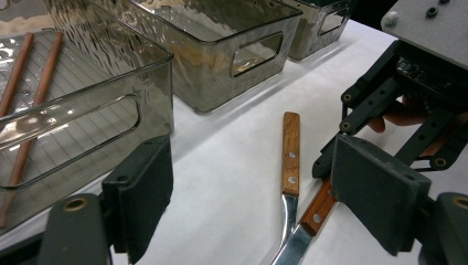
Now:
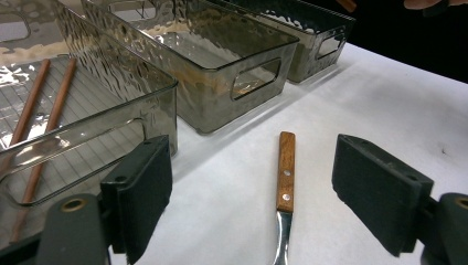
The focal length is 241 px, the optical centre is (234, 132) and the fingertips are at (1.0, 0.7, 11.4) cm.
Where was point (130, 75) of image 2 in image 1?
[122, 50]
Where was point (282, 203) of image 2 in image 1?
[288, 186]
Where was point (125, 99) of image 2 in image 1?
[116, 75]
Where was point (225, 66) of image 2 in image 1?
[225, 39]
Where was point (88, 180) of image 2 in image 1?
[79, 161]
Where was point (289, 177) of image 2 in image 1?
[295, 159]
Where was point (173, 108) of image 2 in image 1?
[169, 85]
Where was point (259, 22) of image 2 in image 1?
out of view
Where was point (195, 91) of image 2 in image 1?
[192, 67]
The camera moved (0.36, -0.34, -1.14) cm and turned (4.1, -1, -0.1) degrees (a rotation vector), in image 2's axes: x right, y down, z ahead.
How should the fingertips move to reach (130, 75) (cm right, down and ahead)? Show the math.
In image 1: (122, 50)
Lens distortion: small
Without the rotation = (122, 50) rotated by (-4.1, 1, 0.1) degrees = (130, 69)
Disparity in y = 69 − 75 = -6 px, too small to triangulate
Estimated depth ≈ 23.2 cm
Right of the camera = (x − centre x) × depth ÷ focal length = (130 − 234) × 23.2 ÷ 241 = -10.0 cm
Down from the camera = (y − centre y) × depth ÷ focal length = (75 − 132) × 23.2 ÷ 241 = -5.5 cm
Offset = (right, down, depth) − fingertips = (-10.0, -5.5, 23.2) − (1.0, 0.7, 11.4) = (-11.0, -6.2, 11.8) cm
Between the fingers? no
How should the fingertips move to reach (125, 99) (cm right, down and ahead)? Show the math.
In image 1: (116, 75)
Lens distortion: small
Without the rotation = (116, 75) rotated by (-4.1, 1, 0.1) degrees = (123, 93)
Disparity in y = 93 − 99 = -6 px, too small to triangulate
Estimated depth ≈ 26.6 cm
Right of the camera = (x − centre x) × depth ÷ focal length = (125 − 234) × 26.6 ÷ 241 = -12.0 cm
Down from the camera = (y − centre y) × depth ÷ focal length = (99 − 132) × 26.6 ÷ 241 = -3.6 cm
Offset = (right, down, depth) − fingertips = (-12.0, -3.6, 26.6) − (1.0, 0.7, 11.4) = (-13.0, -4.3, 15.2) cm
Between the fingers? no
